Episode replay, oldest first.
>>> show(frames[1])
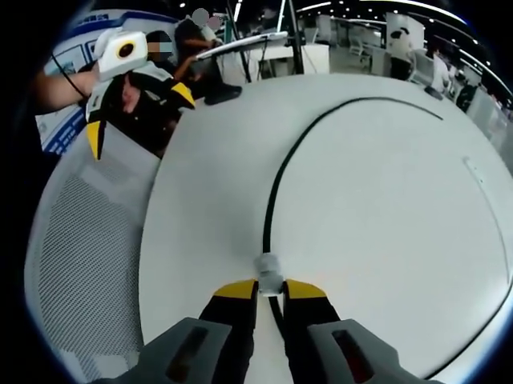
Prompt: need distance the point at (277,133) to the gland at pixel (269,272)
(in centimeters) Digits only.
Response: 19.9

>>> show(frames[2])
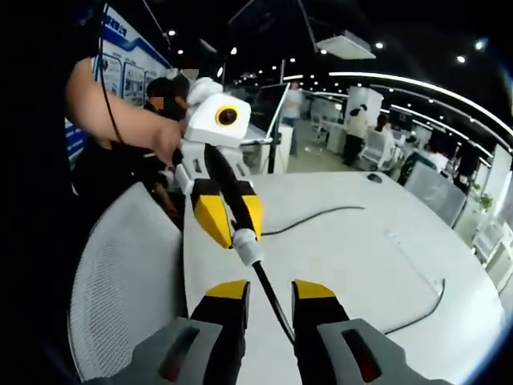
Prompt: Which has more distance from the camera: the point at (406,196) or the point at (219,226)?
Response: point at (406,196)

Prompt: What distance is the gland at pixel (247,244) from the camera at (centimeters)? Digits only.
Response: 12.5

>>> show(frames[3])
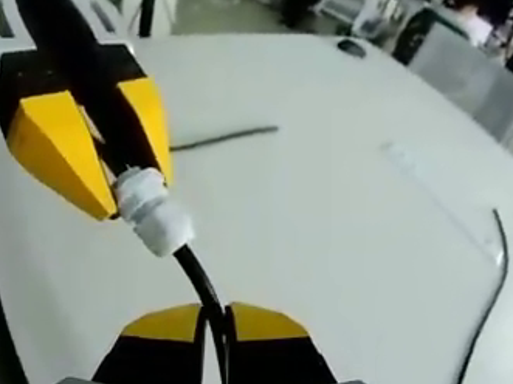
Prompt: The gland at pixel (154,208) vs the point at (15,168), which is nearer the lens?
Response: gland at pixel (154,208)

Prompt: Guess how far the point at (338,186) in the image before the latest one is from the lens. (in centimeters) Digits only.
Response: 68.9

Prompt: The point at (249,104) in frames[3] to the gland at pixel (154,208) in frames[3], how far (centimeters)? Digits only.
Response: 43.6

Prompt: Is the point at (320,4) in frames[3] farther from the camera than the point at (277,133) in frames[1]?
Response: yes

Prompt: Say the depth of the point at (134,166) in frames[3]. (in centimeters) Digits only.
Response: 11.3

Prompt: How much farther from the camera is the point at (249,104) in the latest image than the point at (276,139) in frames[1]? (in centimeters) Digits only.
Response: 27.9

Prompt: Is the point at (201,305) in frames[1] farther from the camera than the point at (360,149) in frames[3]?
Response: no

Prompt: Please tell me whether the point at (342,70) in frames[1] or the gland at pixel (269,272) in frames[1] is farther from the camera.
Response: point at (342,70) in frames[1]

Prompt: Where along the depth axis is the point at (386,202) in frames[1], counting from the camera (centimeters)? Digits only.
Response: 14.8

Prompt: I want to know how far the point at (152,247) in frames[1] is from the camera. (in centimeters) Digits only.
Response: 16.6

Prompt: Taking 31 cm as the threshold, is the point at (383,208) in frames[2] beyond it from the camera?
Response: yes

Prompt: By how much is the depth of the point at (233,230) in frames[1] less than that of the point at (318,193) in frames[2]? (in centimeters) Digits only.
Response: 44.9

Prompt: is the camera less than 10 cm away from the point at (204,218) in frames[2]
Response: no

